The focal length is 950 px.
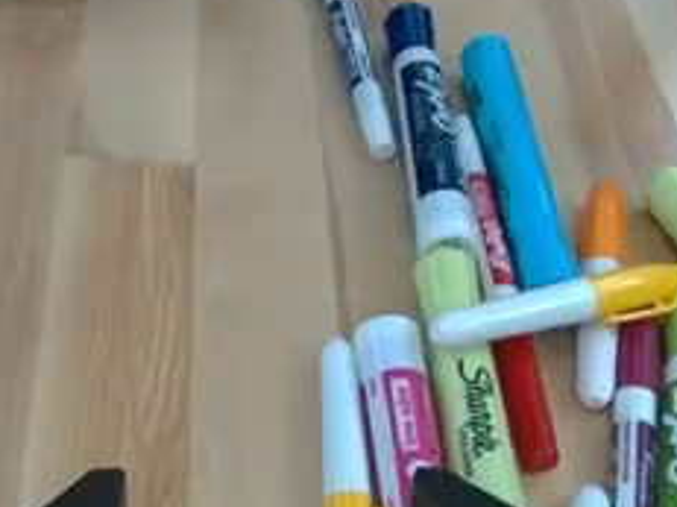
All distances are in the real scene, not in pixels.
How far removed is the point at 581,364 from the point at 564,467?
3.3cm

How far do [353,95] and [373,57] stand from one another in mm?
31

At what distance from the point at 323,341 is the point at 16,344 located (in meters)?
0.09

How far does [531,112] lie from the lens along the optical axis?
36.7 cm

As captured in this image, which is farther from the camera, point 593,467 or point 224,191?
point 224,191

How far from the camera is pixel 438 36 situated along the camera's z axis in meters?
0.39

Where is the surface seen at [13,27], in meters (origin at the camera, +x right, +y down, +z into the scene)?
(-0.122, -0.084, 0.350)

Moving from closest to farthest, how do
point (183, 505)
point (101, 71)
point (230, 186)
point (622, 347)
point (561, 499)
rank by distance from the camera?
point (183, 505), point (561, 499), point (622, 347), point (230, 186), point (101, 71)

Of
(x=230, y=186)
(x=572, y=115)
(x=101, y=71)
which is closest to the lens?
(x=230, y=186)

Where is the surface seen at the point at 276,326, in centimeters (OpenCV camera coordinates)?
(-1.9, 2.2, 28.0)

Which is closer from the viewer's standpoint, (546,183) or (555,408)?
(555,408)

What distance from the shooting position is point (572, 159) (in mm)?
353

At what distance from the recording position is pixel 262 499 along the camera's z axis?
0.24m

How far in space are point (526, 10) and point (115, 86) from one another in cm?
17.3

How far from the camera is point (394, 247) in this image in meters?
0.31

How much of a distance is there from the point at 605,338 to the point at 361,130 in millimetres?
110

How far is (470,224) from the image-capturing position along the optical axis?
0.975 ft

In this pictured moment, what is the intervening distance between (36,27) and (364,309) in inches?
6.65

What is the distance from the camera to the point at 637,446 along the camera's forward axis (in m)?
0.27

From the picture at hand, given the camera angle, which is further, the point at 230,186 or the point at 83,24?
the point at 83,24

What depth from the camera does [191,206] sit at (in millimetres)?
306

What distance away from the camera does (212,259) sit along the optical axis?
293 millimetres

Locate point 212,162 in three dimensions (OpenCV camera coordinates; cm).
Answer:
(-4.3, -3.0, 32.1)
